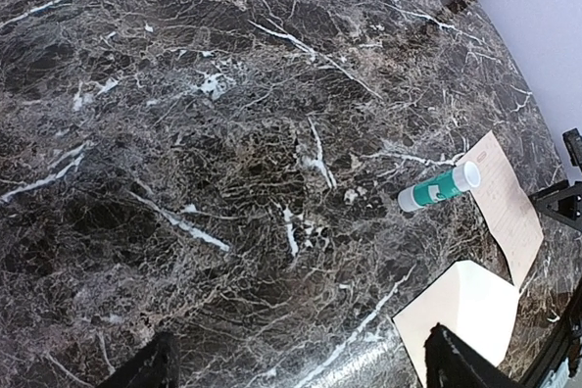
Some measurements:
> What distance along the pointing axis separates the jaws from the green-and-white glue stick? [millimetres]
173 mm or so.
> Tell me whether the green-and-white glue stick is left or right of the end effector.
Confirmed: right.
